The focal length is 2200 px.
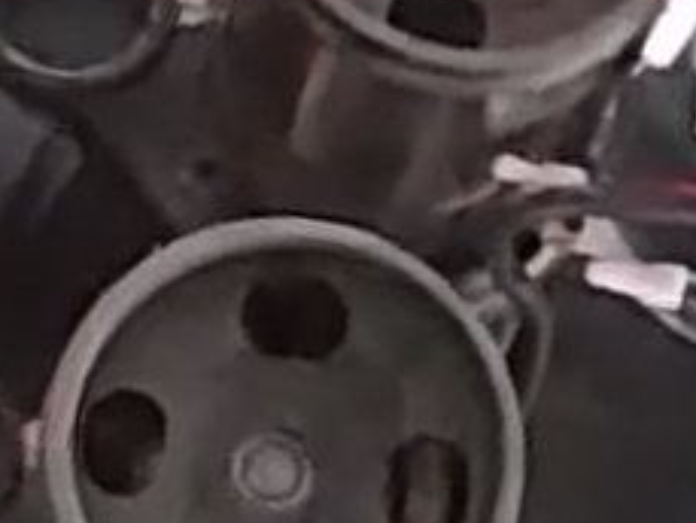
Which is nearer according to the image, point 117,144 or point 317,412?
point 317,412

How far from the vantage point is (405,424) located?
1.458 feet

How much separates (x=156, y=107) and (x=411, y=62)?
0.164 meters

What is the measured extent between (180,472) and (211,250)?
0.147 ft

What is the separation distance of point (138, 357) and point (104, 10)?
21.4cm

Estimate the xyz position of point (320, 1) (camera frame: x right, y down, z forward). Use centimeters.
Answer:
(-0.6, -5.2, 44.4)

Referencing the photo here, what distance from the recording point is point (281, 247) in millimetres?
436

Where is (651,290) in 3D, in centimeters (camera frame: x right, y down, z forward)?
(6.5, 0.6, 48.8)

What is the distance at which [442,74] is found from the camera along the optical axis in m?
0.446

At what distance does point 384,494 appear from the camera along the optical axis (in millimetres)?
441

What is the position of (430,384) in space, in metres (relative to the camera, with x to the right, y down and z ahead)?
(0.016, 0.025, 0.445)

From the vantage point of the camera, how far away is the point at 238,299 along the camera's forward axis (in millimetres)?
442

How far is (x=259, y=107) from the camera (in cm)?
59.9

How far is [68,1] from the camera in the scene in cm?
62.6

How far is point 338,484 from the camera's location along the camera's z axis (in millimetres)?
441

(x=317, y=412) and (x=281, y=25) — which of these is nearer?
(x=317, y=412)

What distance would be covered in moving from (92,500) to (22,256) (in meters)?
0.187

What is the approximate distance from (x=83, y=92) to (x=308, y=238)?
180 millimetres

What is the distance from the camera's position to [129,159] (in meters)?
0.595
